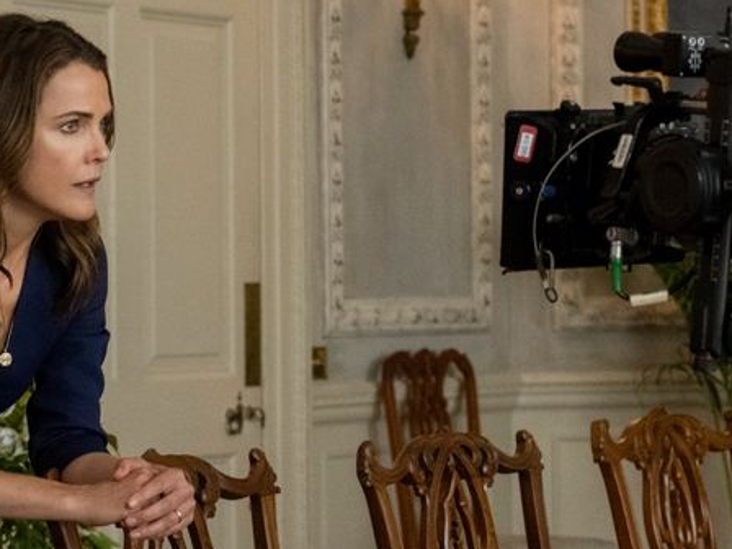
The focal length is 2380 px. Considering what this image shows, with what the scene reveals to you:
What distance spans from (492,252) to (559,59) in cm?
57

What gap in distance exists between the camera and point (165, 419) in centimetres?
552

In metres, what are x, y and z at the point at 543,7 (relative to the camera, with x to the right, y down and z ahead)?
(0.49, -0.73, 6.60)

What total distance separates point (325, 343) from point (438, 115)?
75 cm

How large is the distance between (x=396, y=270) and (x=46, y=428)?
314 centimetres

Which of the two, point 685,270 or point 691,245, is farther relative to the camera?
point 685,270

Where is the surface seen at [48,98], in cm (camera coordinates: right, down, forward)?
(-40, -22, 296)

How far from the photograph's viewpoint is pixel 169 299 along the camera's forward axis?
18.2 ft

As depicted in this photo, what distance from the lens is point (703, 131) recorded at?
312 cm

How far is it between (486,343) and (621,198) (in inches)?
130

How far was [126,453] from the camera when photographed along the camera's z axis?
5.34 m

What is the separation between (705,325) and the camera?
116 inches

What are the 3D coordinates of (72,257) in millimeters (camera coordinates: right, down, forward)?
(-383, -23, 3100)

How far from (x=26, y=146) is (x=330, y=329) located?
3087mm

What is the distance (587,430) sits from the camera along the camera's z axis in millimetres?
6781

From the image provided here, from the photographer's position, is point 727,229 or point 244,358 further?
point 244,358

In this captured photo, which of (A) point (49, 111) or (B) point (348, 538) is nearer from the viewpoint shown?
(A) point (49, 111)

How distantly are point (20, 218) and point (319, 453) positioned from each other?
9.99 feet

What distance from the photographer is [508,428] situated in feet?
21.5

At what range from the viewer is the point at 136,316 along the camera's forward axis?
17.8ft

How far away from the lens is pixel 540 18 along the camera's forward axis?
6595 millimetres
